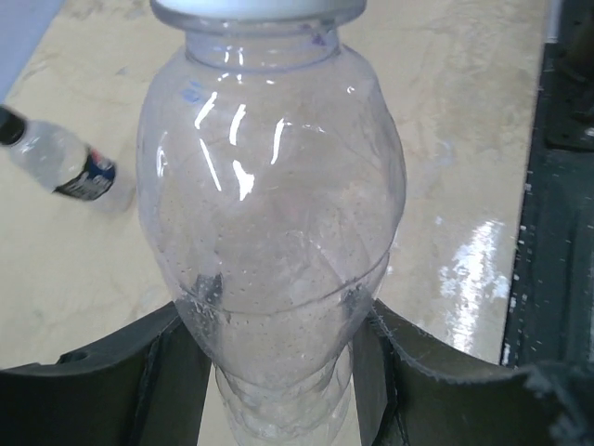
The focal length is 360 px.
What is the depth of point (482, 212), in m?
0.347
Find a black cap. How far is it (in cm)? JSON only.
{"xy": [15, 134], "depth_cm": 29.8}
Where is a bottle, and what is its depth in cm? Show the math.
Pixel: (65, 164)
Edge pixels: (44, 187), (76, 138)
Apparent size = sqrt((76 - 44)**2 + (187 - 138)**2) = 59 px
Actual size ~ 5.6 cm
Depth = focal length * actual size / apparent size = 360 * 5.6 / 59 = 34.2 cm
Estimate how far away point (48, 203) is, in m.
0.451
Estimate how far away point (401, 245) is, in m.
0.350
